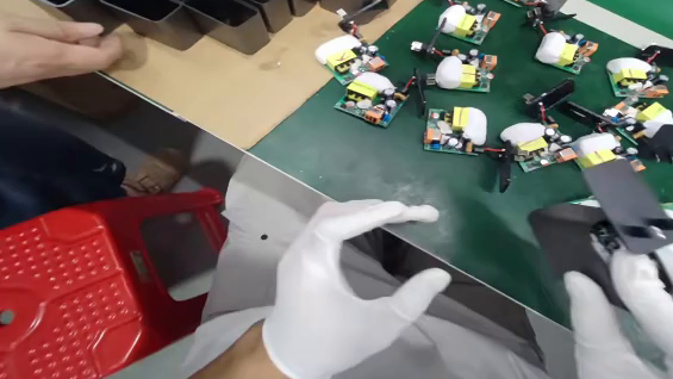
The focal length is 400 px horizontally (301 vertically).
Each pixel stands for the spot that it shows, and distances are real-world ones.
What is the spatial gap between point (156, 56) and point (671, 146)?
0.463 m

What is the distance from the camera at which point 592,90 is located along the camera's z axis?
0.342 m

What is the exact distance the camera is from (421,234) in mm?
333

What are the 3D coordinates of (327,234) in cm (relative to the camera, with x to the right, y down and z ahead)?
(-0.3, 3.2, 25.6)

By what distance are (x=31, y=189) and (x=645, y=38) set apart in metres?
0.804

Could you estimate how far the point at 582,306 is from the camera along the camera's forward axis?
206 millimetres

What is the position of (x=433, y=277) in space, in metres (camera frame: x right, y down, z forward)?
(0.060, 0.066, 0.258)

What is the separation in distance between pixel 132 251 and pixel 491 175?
21.98 inches

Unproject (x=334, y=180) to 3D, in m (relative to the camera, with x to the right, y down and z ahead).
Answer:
(0.000, -0.010, 0.332)

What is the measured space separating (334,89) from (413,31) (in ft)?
0.372

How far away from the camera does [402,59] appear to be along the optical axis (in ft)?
1.116

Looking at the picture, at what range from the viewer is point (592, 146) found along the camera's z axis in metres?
0.310

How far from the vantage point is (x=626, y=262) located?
17.9 cm

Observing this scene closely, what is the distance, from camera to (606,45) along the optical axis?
344 millimetres

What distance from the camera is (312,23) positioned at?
0.348 m

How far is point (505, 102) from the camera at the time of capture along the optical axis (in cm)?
34.5
